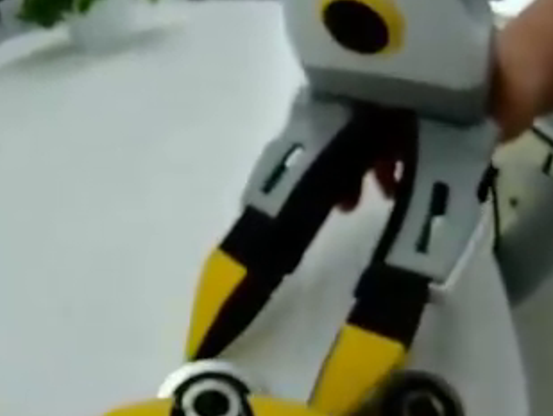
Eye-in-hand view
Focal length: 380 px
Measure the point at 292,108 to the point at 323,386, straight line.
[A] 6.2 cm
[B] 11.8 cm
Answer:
B
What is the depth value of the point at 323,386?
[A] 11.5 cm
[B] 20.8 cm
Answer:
A
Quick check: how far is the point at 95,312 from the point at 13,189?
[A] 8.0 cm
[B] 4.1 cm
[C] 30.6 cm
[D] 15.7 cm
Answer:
D
